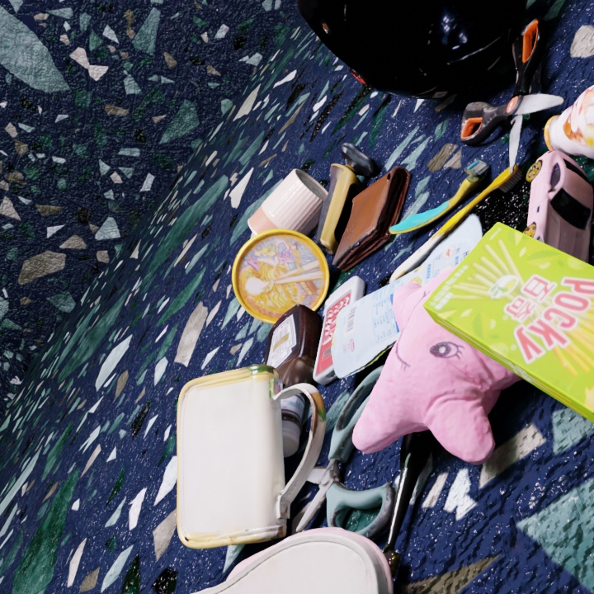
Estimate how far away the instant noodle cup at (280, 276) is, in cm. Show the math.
Edge pixels: (231, 276), (329, 276)
Real span ≈ 12.7 cm
Span in pixels = 329 - 231 = 98 px
Focal length ≈ 760 px
Depth = focal length * real span / span in pixels = 760 * 12.7 / 98 = 98.5 cm
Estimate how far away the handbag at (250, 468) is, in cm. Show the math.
Edge pixels: (250, 365), (250, 543)
Real span ≈ 16.9 cm
Span in pixels = 543 - 365 = 178 px
Depth = focal length * real span / span in pixels = 760 * 16.9 / 178 = 72.2 cm
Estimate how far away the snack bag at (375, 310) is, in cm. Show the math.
Edge pixels: (331, 357), (483, 233)
Real span ≈ 18.8 cm
Span in pixels = sqrt((483 - 331)^2 + (357 - 233)^2) = 196 px
Depth = focal length * real span / span in pixels = 760 * 18.8 / 196 = 72.9 cm
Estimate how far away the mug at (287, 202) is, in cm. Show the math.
Edge pixels: (306, 172), (252, 236)
Real span ≈ 12.6 cm
Span in pixels = sqrt((306 - 252)^2 + (236 - 172)^2) = 84 px
Depth = focal length * real span / span in pixels = 760 * 12.6 / 84 = 114.0 cm
